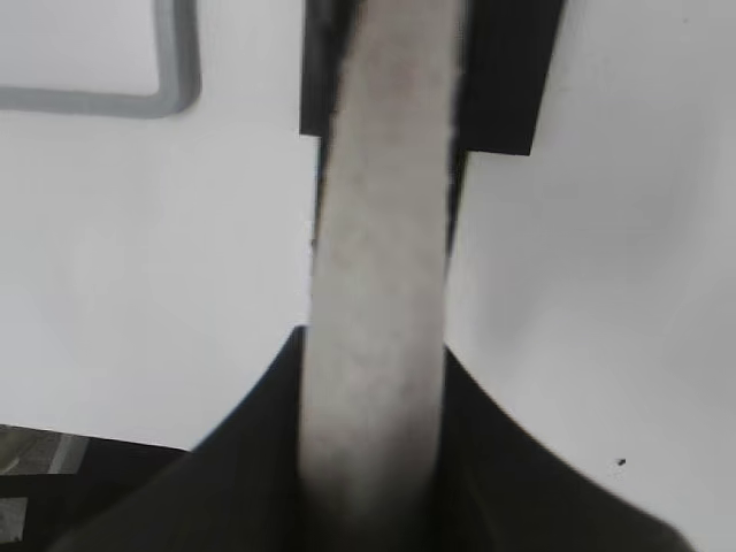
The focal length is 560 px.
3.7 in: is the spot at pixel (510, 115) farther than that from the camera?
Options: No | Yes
Yes
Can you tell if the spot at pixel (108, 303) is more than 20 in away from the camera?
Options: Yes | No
No
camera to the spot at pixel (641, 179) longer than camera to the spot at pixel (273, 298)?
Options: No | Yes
No
